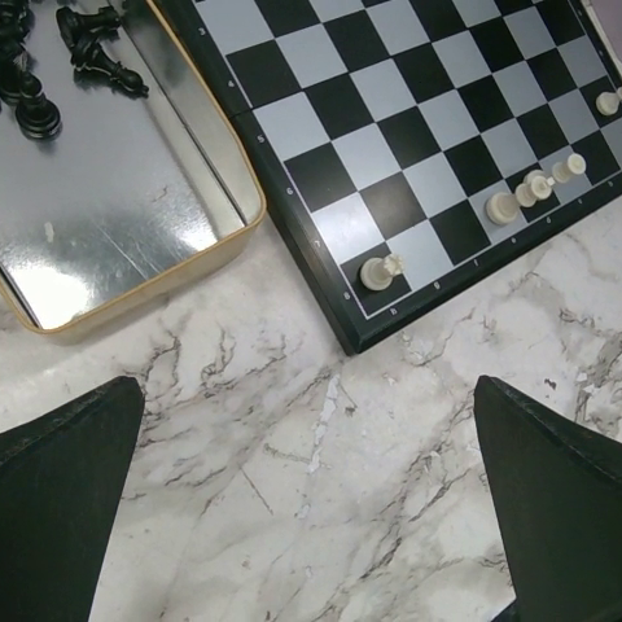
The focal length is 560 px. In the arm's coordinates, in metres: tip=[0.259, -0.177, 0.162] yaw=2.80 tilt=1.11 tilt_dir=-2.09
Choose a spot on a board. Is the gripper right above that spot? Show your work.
Board: pixel (402, 103)
Spot straight below the gripper: (221, 412)
Gap right in the image ≈ 0.095 m
Gap up in the image ≈ 0.179 m
Image right, in the arm's axes = (cos(yaw), sin(yaw)) = (cos(2.80), sin(2.80)) = (-0.942, 0.335)
Image up, in the arm's axes = (-sin(yaw), cos(yaw)) = (-0.335, -0.942)
Move = gap right · image right + gap up · image up = 0.095 · (-0.942, 0.335) + 0.179 · (-0.335, -0.942) = (-0.149, -0.137) m
New position = tip + move = (0.259, -0.177) + (-0.149, -0.137) = (0.110, -0.314) m
Distance to move = √((-0.149)² + (-0.137)²) = 0.202 m
Lined up (within 0.02 m)? 0.202 ≥ 0.02, so no
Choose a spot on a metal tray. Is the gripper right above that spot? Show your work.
Metal tray: pixel (104, 213)
Spot straight below the gripper: (221, 412)
Gap right in the image ≈ -0.063 m
Gap up in the image ≈ 0.096 m
Image right, in the arm's axes = (cos(yaw), sin(yaw)) = (cos(2.80), sin(2.80)) = (-0.942, 0.335)
Image up, in the arm's axes = (-sin(yaw), cos(yaw)) = (-0.335, -0.942)
Move = gap right · image right + gap up · image up = -0.063 · (-0.942, 0.335) + 0.096 · (-0.335, -0.942) = (0.027, -0.112) m
New position = tip + move = (0.259, -0.177) + (0.027, -0.112) = (0.286, -0.289) m
Distance to move = √(0.027² + (-0.112)²) = 0.115 m
Lined up (within 0.02 m)? 0.115 ≥ 0.02, so no
